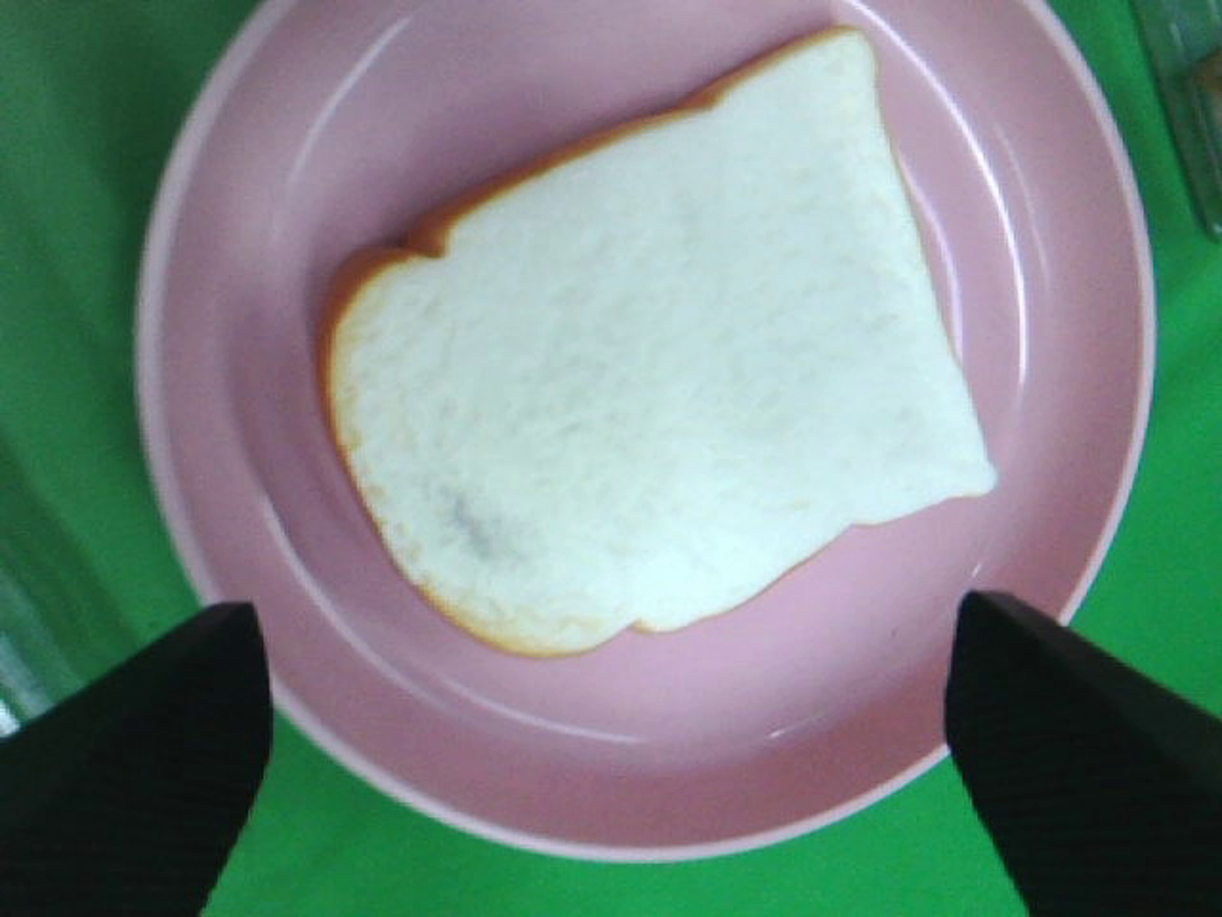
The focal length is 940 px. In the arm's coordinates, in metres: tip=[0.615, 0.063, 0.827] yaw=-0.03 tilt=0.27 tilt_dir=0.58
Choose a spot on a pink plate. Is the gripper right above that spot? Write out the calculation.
Pink plate: at (749, 726)
Where the gripper would land: (520, 502)
Gap right in the picture ≈ 0.058 m
Gap up in the picture ≈ -0.062 m
Picture right, in the arm's axes = (cos(yaw), sin(yaw)) = (cos(-0.03), sin(-0.03)) = (1.000, -0.030)
Picture up, in the arm's axes = (-sin(yaw), cos(yaw)) = (0.030, 1.000)
Move = gap right · picture right + gap up · picture up = 0.058 · (1.000, -0.030) + (-0.062) · (0.030, 1.000) = (0.056, -0.064) m
New position = tip + move = (0.615, 0.063) + (0.056, -0.064) = (0.671, -0.001) m
Length of the move = √(0.056² + (-0.064)²) = 0.085 m
Lined up (within 0.02 m)? 0.085 ≥ 0.02, so no
